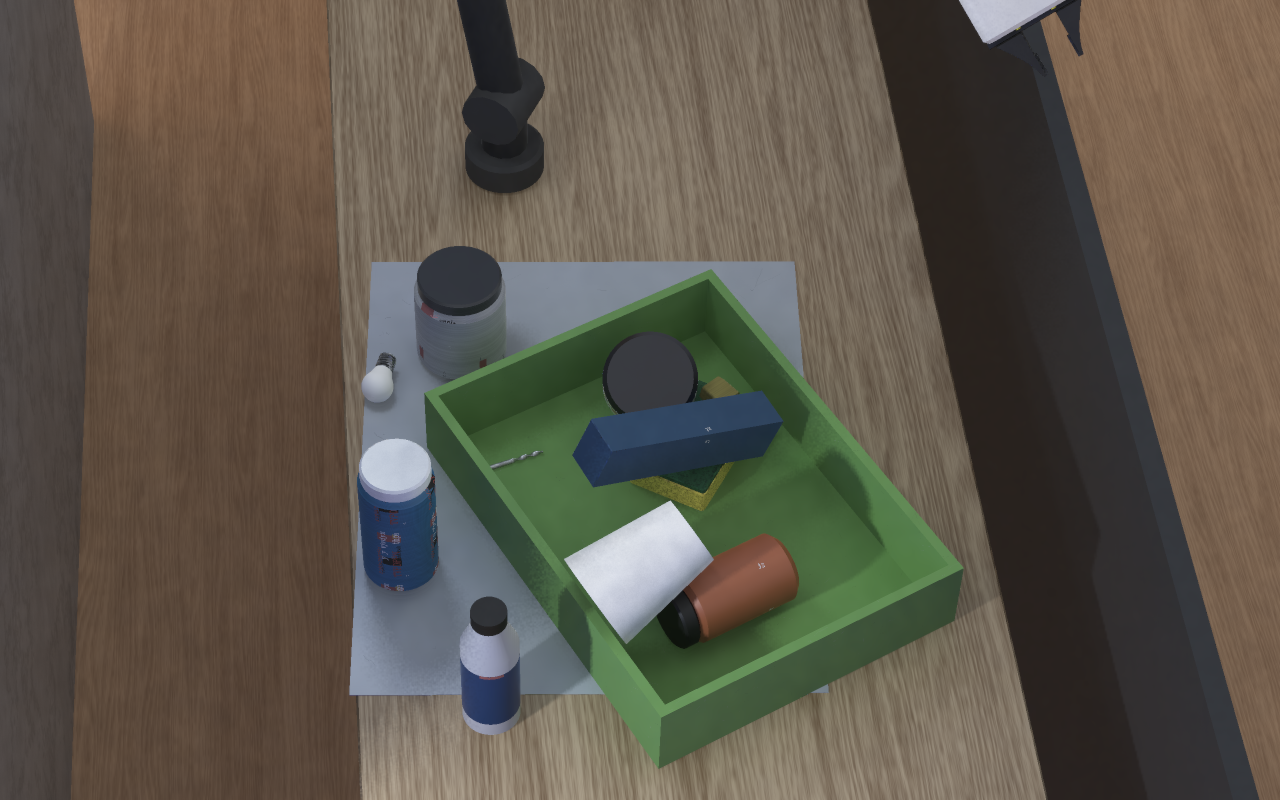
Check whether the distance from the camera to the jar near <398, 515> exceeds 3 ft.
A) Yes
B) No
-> A
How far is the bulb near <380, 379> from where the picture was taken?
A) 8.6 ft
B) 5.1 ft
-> A
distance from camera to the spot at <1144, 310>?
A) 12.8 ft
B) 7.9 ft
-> A
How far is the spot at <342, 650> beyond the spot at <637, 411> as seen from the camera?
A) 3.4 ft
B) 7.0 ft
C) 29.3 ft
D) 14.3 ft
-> A
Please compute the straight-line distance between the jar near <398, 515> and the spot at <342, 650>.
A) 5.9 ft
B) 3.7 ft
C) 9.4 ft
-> B
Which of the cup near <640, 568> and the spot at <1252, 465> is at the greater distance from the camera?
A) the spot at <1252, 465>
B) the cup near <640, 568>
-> A
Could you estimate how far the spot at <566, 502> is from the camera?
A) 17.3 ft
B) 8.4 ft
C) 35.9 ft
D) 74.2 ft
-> B
